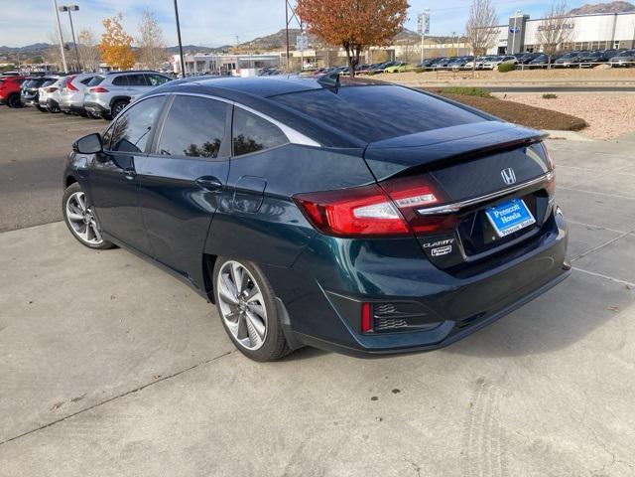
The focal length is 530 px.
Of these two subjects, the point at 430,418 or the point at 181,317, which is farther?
the point at 181,317

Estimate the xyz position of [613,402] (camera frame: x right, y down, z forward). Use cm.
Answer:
(154, 86, 278)

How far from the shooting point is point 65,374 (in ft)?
10.4

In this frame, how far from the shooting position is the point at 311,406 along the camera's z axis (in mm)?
2828

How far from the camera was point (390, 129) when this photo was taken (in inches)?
116

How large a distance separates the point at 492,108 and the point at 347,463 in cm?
1397

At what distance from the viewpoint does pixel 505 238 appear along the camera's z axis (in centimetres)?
283

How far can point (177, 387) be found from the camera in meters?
3.04

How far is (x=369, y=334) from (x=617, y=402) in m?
1.40

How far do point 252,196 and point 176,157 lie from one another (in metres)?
0.99

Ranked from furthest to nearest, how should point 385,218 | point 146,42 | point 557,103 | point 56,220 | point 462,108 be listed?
1. point 146,42
2. point 557,103
3. point 56,220
4. point 462,108
5. point 385,218

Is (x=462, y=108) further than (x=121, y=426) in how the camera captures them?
Yes

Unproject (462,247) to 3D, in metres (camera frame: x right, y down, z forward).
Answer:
(0.71, 0.05, 2.61)

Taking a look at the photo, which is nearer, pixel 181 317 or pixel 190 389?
pixel 190 389

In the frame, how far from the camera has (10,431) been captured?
8.85 ft

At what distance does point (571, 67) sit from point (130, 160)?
2129 inches

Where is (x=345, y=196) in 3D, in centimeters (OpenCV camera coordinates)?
(13, -19, 246)

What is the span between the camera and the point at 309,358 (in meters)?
3.28

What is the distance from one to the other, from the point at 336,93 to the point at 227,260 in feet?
4.25

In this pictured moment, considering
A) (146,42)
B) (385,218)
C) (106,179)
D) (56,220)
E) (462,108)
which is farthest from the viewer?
(146,42)

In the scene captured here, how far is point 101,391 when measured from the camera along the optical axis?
3.01 m

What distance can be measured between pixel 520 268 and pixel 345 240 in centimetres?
104

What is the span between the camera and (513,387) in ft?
9.61
